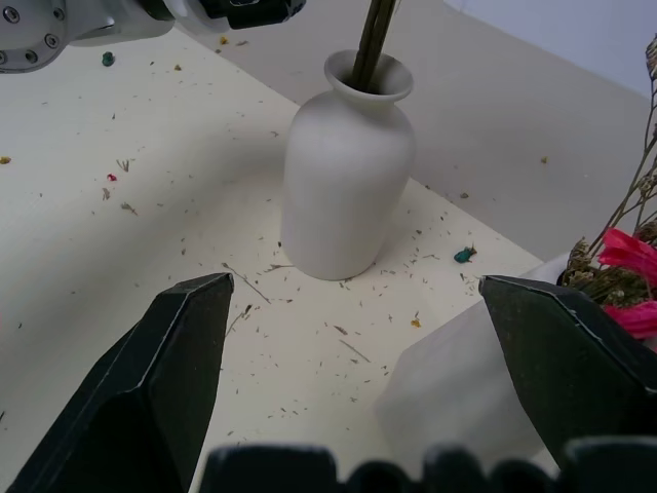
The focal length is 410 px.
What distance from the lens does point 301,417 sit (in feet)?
0.76

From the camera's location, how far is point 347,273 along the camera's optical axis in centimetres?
29.4

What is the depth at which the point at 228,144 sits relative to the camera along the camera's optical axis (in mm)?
367

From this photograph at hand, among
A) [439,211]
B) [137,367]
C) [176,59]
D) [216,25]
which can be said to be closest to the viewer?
[137,367]

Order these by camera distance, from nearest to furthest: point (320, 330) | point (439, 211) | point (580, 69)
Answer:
point (320, 330)
point (439, 211)
point (580, 69)

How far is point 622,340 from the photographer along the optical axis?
6.6cm

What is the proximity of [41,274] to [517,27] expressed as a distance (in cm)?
65.1

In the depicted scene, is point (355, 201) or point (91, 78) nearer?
point (355, 201)

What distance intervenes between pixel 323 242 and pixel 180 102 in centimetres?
22.9

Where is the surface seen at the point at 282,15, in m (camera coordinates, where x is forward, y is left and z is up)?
(0.213, 0.021, 0.122)

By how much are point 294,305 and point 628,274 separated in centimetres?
19.6

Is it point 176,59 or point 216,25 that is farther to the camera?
point 176,59

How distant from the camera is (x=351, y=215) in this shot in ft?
0.82

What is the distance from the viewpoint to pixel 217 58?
1.474 ft

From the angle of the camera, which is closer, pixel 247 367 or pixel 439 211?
pixel 247 367

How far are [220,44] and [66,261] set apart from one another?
0.32 m

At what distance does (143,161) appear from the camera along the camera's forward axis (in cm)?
33.6

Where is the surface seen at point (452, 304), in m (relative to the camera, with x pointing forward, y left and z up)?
(0.301, -0.096, -0.044)

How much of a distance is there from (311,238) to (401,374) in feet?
0.34

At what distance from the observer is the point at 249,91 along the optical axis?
0.42 m

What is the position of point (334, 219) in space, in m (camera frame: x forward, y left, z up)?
(0.254, -0.007, 0.017)

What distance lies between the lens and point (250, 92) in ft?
1.38

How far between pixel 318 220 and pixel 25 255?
0.20m
